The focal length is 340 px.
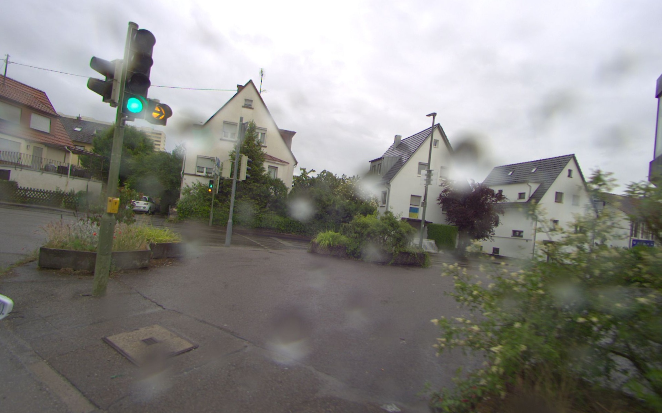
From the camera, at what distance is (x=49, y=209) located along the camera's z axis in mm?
19099

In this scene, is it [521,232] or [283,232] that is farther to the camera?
[521,232]

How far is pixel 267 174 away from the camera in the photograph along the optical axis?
26.2m

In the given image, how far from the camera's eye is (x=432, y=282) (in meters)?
8.01

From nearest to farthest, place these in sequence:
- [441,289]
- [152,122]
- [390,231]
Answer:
[152,122] → [441,289] → [390,231]

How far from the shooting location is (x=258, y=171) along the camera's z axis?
24.0 metres

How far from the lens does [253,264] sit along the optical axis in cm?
810

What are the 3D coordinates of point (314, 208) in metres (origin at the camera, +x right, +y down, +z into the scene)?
(-1.33, -0.53, 24.88)

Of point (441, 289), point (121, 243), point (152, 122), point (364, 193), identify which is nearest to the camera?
point (152, 122)

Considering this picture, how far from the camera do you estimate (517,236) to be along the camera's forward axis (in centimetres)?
3590

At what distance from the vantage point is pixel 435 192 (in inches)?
1224

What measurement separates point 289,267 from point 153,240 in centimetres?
299

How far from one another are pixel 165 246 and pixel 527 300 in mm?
7618

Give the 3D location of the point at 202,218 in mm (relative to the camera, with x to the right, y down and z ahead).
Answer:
(-8702, 163, 22696)

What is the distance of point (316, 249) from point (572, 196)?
3450 centimetres

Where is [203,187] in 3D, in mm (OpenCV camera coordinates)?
(-8861, -1877, 23398)

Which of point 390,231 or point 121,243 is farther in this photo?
point 390,231

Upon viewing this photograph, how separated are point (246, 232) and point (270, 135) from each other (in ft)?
27.4

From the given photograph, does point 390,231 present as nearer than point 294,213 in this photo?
Yes

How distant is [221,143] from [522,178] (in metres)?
33.1

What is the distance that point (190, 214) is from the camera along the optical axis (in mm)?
22486

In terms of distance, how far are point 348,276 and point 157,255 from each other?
13.5ft

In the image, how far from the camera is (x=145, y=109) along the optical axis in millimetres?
4375
